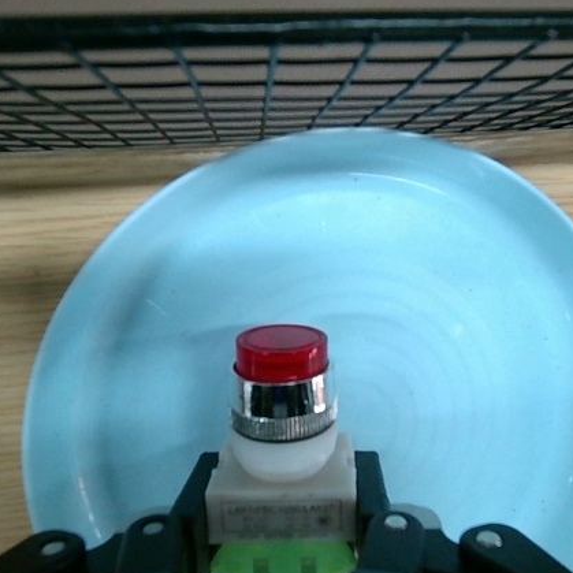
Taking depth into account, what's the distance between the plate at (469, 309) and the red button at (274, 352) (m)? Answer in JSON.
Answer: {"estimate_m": 0.075}
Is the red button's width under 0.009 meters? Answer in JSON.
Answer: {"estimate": false}
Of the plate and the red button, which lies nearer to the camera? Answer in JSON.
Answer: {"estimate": "red button"}
